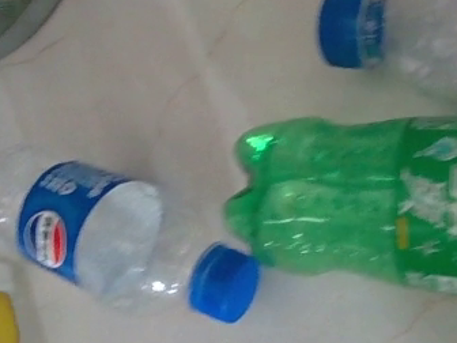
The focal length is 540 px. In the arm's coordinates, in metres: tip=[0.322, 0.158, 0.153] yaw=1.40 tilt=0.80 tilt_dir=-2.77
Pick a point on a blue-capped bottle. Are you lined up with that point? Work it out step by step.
Blue-capped bottle: pixel (101, 233)
Spot straight below the gripper: (408, 282)
Offset right in the picture ≈ -0.133 m
Offset up in the picture ≈ 0.015 m
Picture right, in the arm's axes = (cos(yaw), sin(yaw)) = (cos(1.40), sin(1.40)) = (0.170, 0.985)
Picture up, in the arm's axes = (-sin(yaw), cos(yaw)) = (-0.985, 0.170)
Move = offset right × picture right + offset up × picture up = -0.133 × (0.170, 0.985) + 0.015 × (-0.985, 0.170) = (-0.037, -0.128) m
Goal = tip + move = (0.322, 0.158) + (-0.037, -0.128) = (0.285, 0.030) m
Distance to move = √((-0.037)² + (-0.128)²) = 0.133 m
Lined up (within 0.02 m)? 0.133 ≥ 0.02, so no
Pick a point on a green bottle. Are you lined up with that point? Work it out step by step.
Green bottle: pixel (452, 208)
Spot straight below the gripper: (408, 282)
Offset right in the picture ≈ 0.016 m
Offset up in the picture ≈ 0.023 m
Picture right, in the arm's axes = (cos(yaw), sin(yaw)) = (cos(1.40), sin(1.40)) = (0.170, 0.985)
Picture up, in the arm's axes = (-sin(yaw), cos(yaw)) = (-0.985, 0.170)
Move = offset right × picture right + offset up × picture up = 0.016 × (0.170, 0.985) + 0.023 × (-0.985, 0.170) = (-0.020, 0.020) m
Goal = tip + move = (0.322, 0.158) + (-0.020, 0.020) = (0.302, 0.178) m
Distance to move = √((-0.020)² + 0.020²) = 0.028 m
Lined up (within 0.02 m)? 0.028 ≥ 0.02, so no
